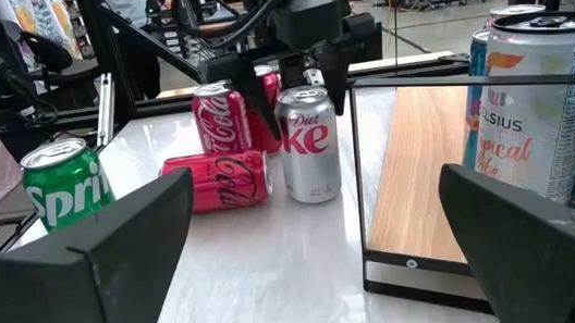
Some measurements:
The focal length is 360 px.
Question: sideways offset the green can at (64, 181) vs gripper
Answer in a sentence.
Answer: Relative to the jaws, the side-to-side position of the green can at (64, 181) is 204 millimetres left.

Question: If I'm looking through this camera, how far away is the shelf board at (411, 231)? Answer in a sentence.
Answer: From where the picture was taken, the shelf board at (411, 231) is about 283 millimetres away.

Question: For the shelf board at (411, 231), give the up-or-down offset from the gripper's boresight in the wrist image. Answer in a sentence.
Answer: The up/down move of the end effector in its own frame that lines it up with the shelf board at (411, 231) is 120 millimetres down.

Question: Quick check: fingertips to the silver can at (304, 111), along the approach axis, how far? Answer in a sentence.
Answer: Measured along the approach axis, the fingertips are short of the silver can at (304, 111) by 241 millimetres.

Question: What's the fingertip-to-target distance if the target is the red Coca-Cola can at (217, 101)? Answer in a sentence.
Answer: The red Coca-Cola can at (217, 101) is located 329 millimetres from the end effector's fingertips.

Question: Tell me the sideways distance I'd have to cover to line up with the shelf board at (411, 231). Answer in a sentence.
Answer: The side offset from the fingertips to the shelf board at (411, 231) works out to 92 millimetres right.

